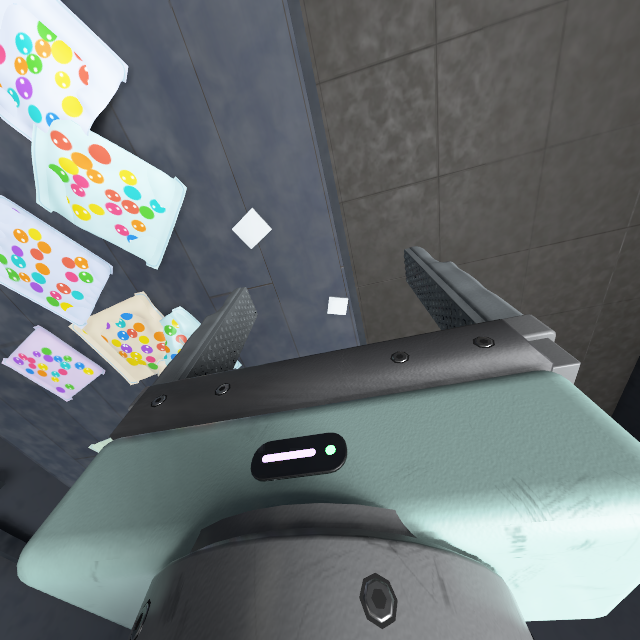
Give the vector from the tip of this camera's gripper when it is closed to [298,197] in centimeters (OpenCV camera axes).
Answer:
(-3.6, -15.5, 19.8)

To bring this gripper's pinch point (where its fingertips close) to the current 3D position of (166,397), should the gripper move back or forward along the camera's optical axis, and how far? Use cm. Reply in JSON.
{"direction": "back", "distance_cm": 10.6}

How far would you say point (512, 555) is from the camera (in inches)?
1.46

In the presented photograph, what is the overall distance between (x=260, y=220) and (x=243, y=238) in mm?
40

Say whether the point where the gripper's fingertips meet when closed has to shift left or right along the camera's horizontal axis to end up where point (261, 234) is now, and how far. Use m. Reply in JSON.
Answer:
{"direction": "left", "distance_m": 0.096}

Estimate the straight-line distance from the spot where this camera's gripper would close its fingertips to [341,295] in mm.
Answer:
280

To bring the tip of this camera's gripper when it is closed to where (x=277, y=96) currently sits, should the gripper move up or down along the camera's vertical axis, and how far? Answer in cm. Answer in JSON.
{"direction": "up", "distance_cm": 25.4}

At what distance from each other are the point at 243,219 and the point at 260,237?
0.035 metres

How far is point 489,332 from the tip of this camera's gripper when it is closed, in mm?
126

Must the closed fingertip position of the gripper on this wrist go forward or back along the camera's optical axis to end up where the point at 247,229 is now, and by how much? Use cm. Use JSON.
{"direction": "forward", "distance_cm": 22.0}

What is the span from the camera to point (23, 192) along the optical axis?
38.5 centimetres

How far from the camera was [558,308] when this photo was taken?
1.356 meters

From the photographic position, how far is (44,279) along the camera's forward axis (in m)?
0.447

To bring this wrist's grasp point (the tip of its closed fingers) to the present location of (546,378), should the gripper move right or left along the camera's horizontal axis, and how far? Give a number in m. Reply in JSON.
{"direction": "right", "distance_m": 0.041}

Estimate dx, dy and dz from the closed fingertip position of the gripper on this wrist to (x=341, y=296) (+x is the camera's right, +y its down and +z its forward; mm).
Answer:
(34, -16, 278)

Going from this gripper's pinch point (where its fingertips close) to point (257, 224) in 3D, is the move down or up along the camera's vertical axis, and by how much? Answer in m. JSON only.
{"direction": "up", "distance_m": 0.121}

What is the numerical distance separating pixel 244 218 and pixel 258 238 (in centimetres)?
3.5

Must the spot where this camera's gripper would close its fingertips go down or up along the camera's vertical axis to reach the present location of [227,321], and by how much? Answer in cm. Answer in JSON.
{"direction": "down", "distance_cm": 2.6}

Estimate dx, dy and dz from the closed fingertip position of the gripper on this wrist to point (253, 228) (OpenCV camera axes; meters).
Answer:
(-0.107, -0.116, 0.219)

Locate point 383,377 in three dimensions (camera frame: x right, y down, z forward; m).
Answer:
(0.015, 0.014, 0.063)
